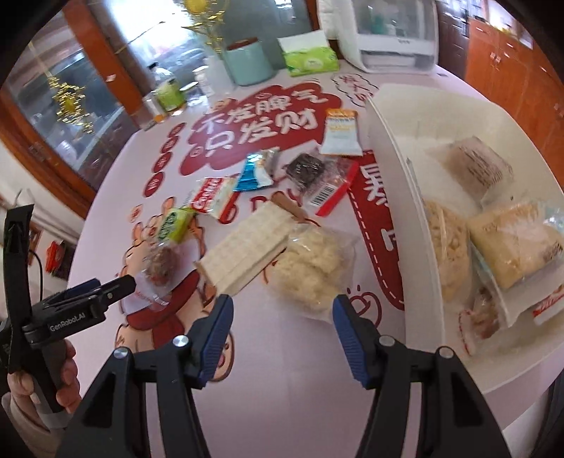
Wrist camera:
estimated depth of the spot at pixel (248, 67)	417 mm.
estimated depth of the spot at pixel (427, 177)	214 mm.
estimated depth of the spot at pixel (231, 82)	469 mm.
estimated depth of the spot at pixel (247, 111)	386 mm.
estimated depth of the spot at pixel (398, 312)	166 mm.
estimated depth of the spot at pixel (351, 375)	152 mm.
